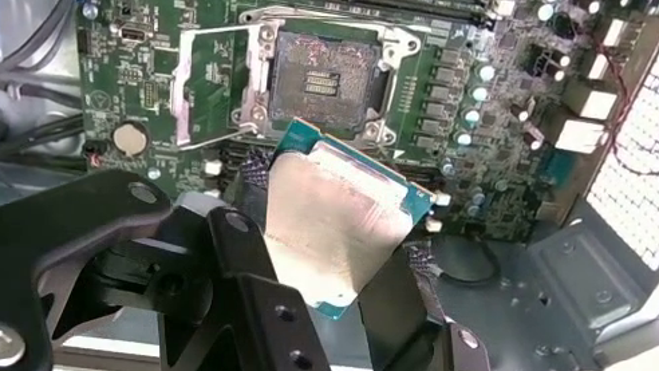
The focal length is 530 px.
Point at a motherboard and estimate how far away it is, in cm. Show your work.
Position in the image: (444, 59)
Opposite edges: (83, 93), (615, 93)
Span in the image = 615 - 83 = 532 px
Real span ≈ 30.4 cm
Distance from the camera = focal length · real span / span in the image = 530 · 30.4 / 532 = 30.3 cm
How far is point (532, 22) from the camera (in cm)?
29.2
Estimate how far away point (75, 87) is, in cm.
33.2
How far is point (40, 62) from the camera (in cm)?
32.1
